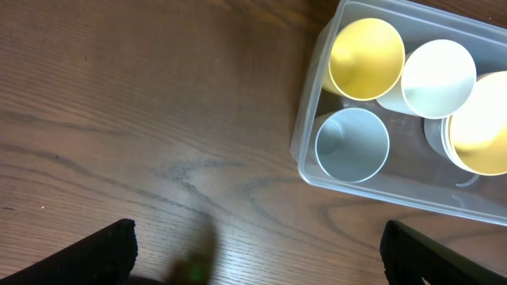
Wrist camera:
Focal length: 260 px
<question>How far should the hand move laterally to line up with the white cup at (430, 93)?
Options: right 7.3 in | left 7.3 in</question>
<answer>right 7.3 in</answer>
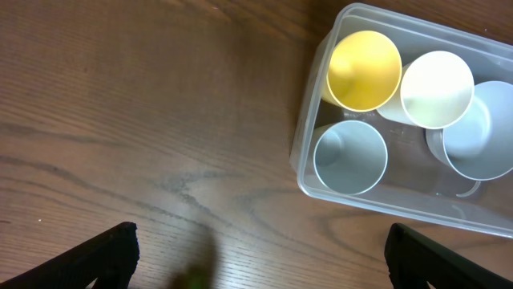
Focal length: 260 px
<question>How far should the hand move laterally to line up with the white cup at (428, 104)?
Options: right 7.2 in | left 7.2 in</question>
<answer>right 7.2 in</answer>
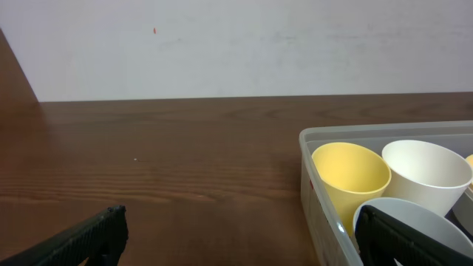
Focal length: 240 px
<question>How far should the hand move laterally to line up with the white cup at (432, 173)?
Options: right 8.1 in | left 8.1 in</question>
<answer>right 8.1 in</answer>
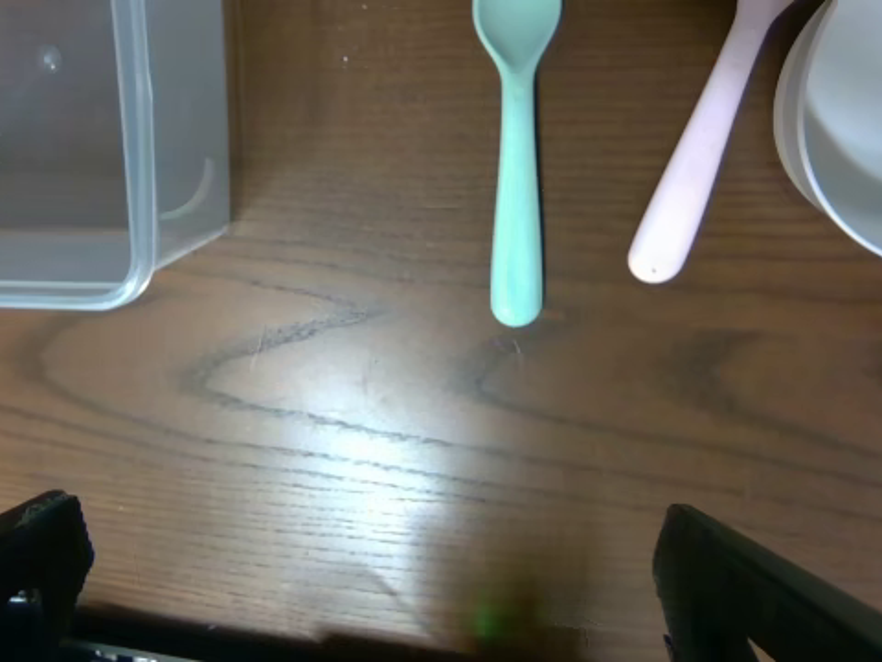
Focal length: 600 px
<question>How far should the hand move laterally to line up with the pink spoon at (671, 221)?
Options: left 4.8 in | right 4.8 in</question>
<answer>right 4.8 in</answer>
